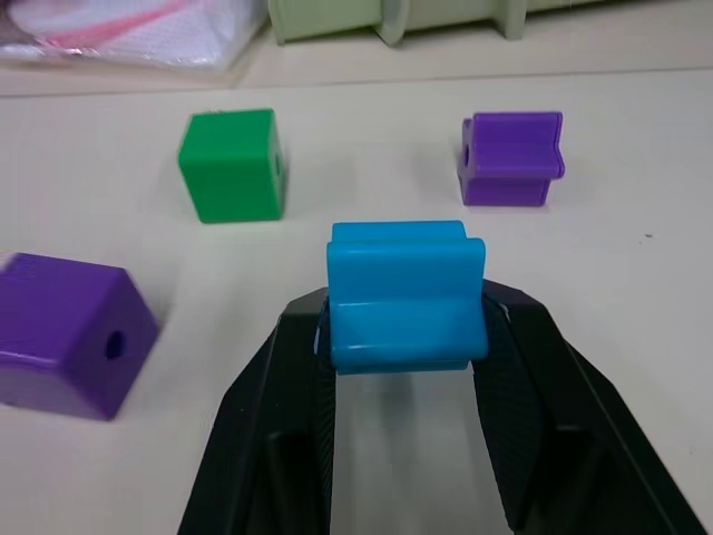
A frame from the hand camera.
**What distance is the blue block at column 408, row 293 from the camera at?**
That's 85 millimetres.

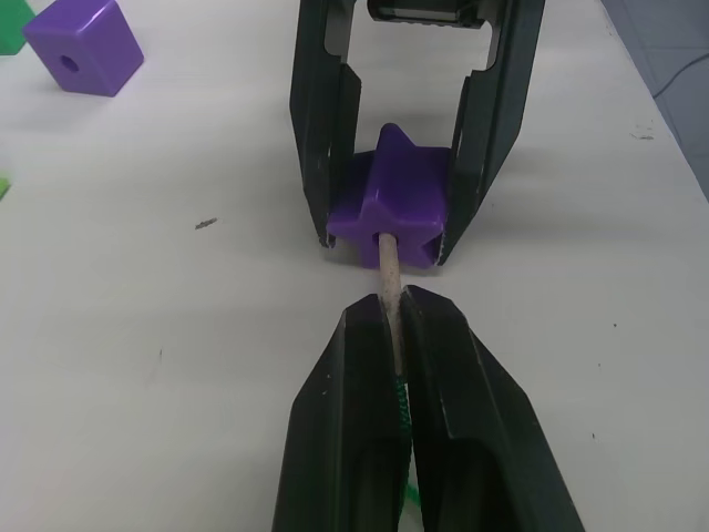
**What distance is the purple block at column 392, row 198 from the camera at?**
That's 113 millimetres.

